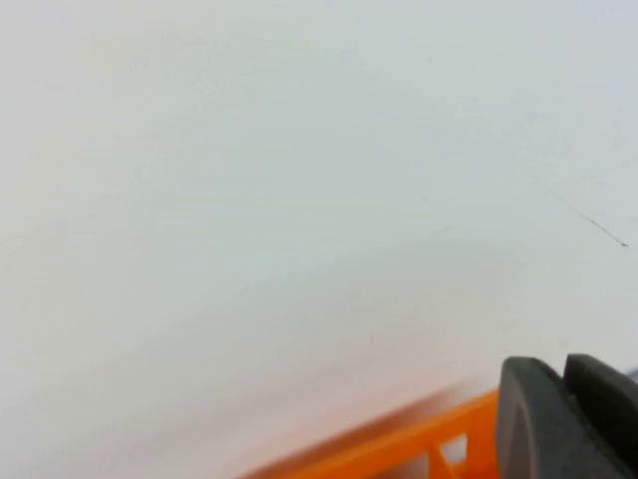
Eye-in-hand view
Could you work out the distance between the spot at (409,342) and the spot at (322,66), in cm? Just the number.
18.8

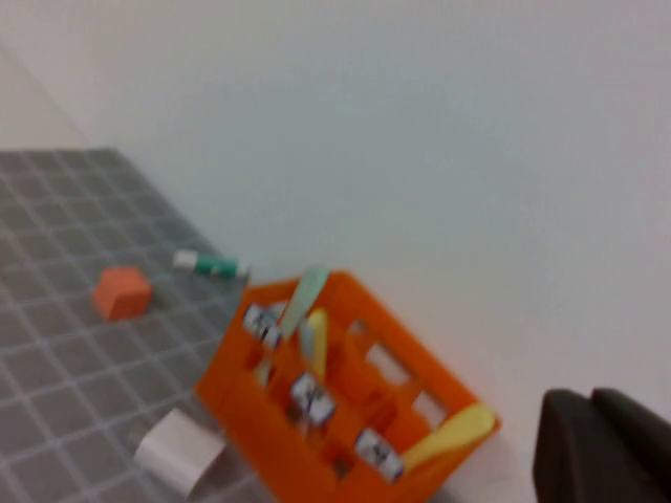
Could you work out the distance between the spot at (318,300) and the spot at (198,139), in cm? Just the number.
24.7

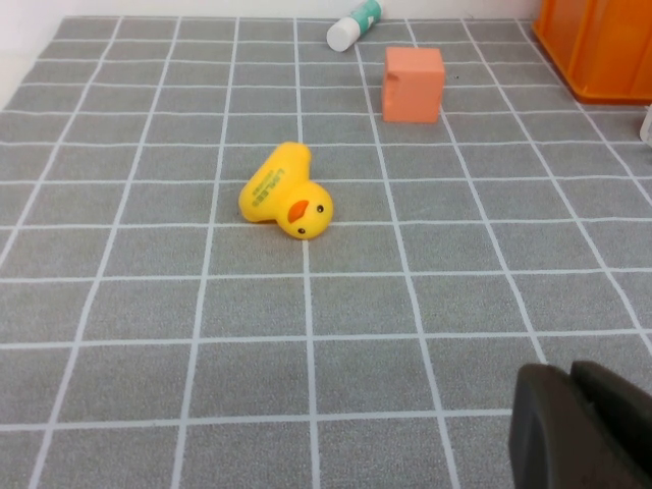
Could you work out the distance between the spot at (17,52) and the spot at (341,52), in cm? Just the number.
28.8

